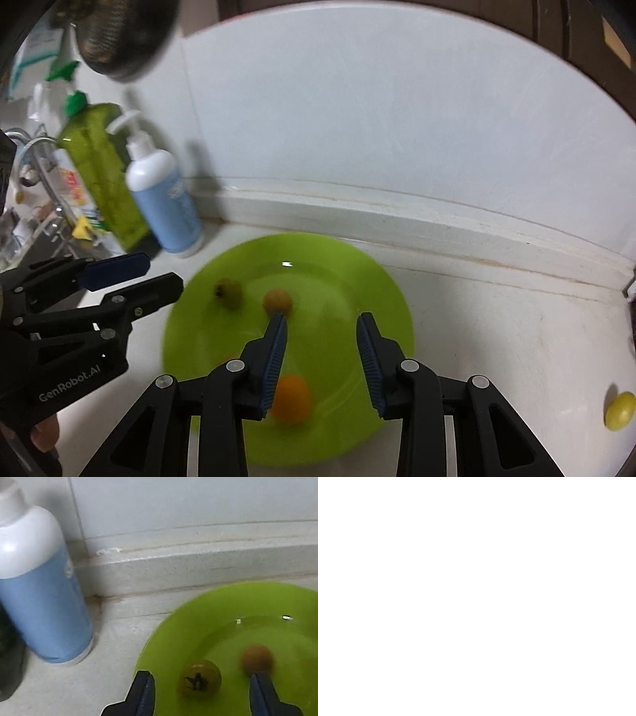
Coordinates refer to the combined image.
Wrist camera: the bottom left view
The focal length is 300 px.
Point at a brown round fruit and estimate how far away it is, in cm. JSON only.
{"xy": [256, 657], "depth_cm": 22.8}
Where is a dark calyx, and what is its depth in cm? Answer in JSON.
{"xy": [198, 681], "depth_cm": 20.2}
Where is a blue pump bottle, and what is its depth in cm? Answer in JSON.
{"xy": [35, 584], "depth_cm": 16.4}
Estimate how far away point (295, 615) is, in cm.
26.7
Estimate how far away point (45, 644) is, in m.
0.204
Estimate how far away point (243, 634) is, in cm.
25.9
